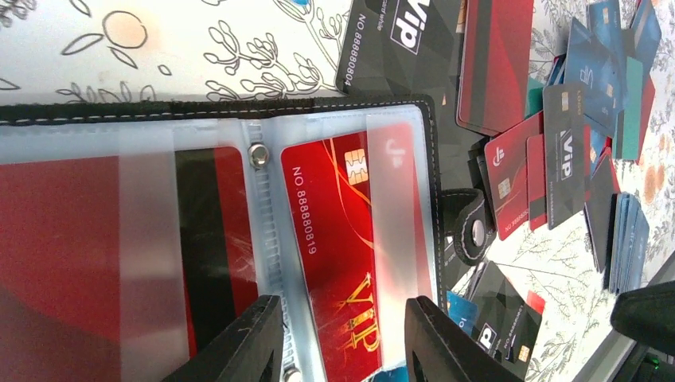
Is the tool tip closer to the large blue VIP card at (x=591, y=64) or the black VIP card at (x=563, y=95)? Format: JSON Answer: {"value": "black VIP card"}
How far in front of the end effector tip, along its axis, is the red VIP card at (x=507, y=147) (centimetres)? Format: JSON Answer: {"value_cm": 9.9}
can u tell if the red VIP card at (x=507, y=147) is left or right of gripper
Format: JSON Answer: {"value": "right"}
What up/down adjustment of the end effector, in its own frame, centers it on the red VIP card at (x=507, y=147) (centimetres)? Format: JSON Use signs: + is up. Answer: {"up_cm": 1.7}
